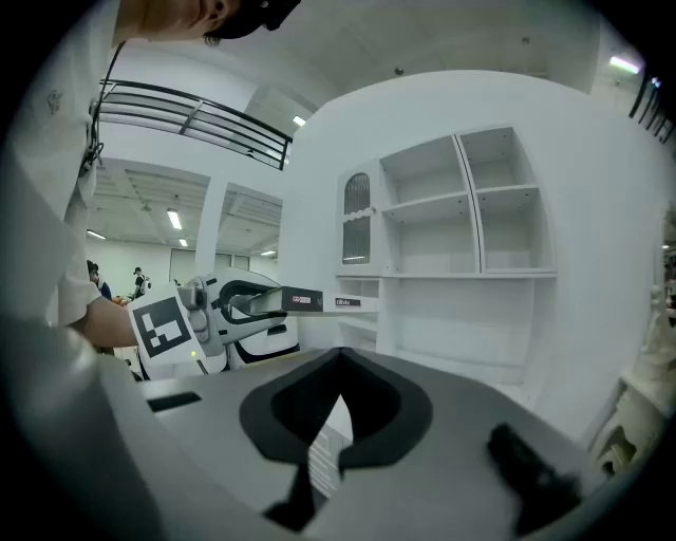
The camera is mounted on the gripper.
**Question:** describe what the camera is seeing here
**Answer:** A fisheye view of a bright white room with a person at the left operating a hand-held gripper, an empty white shelf unit on the wall, and a grey gripper body in the foreground.

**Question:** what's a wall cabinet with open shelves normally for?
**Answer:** It's for storing or displaying things.

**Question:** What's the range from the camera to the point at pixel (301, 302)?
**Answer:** approx. 0.204 meters

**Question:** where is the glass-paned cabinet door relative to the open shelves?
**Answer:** It's just to the left of the open shelves.

